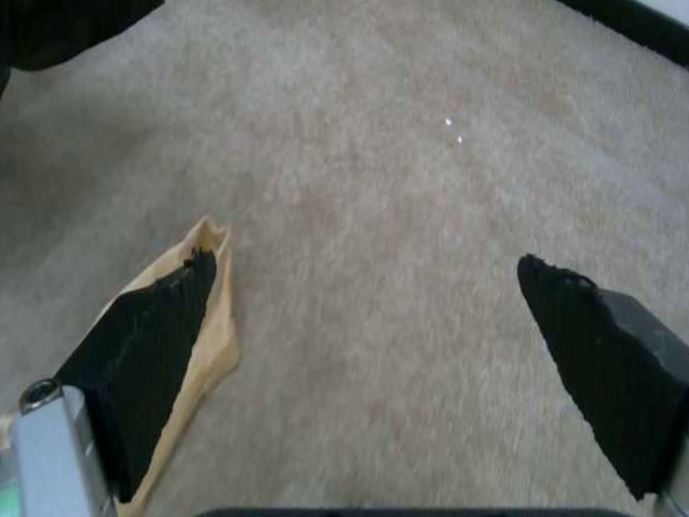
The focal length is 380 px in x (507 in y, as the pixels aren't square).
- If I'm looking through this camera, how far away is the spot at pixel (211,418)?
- It's 25.7 centimeters away.
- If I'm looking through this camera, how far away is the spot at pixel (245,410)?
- It's 26.3 centimeters away.
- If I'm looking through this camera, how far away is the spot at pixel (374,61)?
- It's 53.0 centimeters away.
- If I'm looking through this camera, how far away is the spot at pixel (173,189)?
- It's 35.2 centimeters away.
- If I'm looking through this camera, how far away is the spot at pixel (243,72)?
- It's 46.2 centimeters away.
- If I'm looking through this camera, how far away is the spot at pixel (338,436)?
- It's 26.6 centimeters away.
